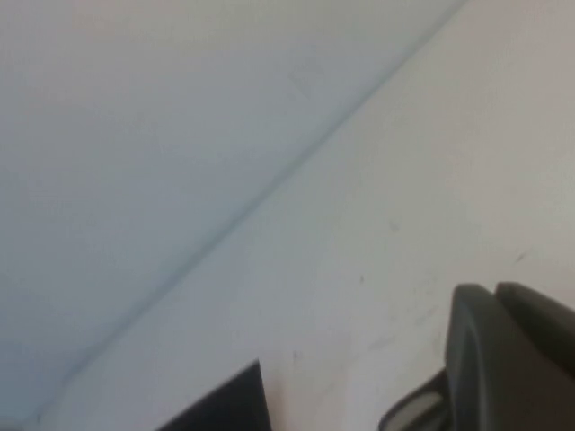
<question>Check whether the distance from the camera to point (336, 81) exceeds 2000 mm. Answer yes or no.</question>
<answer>No</answer>
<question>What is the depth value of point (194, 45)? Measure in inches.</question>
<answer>About 28.2 in</answer>
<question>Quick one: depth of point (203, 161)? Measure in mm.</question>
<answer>About 818 mm</answer>
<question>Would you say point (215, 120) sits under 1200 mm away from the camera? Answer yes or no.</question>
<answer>Yes</answer>
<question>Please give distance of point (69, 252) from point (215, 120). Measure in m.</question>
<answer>About 0.357 m</answer>
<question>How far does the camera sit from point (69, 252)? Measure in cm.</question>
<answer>About 92.1 cm</answer>
